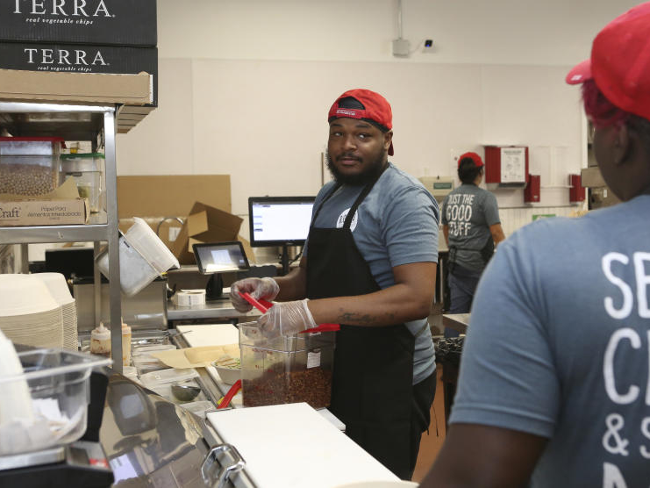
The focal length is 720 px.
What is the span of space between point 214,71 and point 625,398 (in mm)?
6149

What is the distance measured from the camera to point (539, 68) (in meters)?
7.20

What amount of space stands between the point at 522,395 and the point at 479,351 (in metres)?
0.06

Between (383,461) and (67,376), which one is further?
(383,461)

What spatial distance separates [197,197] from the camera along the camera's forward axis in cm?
631

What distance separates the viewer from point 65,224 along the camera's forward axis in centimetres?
208

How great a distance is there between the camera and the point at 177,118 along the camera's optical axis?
21.2 ft

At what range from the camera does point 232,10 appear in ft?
21.6

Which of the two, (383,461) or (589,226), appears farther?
(383,461)

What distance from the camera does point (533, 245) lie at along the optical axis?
0.78 m

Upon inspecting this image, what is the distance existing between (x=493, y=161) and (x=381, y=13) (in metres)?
1.78

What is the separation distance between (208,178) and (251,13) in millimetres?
1583

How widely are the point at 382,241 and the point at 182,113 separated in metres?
4.81

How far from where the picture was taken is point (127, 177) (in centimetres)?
623

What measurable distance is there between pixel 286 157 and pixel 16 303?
5142 millimetres

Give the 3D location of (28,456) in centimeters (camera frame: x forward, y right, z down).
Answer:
(88, -35, 25)

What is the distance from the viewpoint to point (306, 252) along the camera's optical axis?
90.2 inches

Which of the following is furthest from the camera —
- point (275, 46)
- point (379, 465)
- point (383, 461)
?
point (275, 46)

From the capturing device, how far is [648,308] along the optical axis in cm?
74

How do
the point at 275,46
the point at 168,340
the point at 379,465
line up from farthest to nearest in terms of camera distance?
the point at 275,46
the point at 168,340
the point at 379,465

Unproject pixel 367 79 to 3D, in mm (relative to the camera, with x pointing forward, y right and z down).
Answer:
(6805, 407, -1553)

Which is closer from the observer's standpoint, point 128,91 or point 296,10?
point 128,91

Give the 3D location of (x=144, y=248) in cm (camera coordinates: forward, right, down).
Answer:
(221, -55, 1)
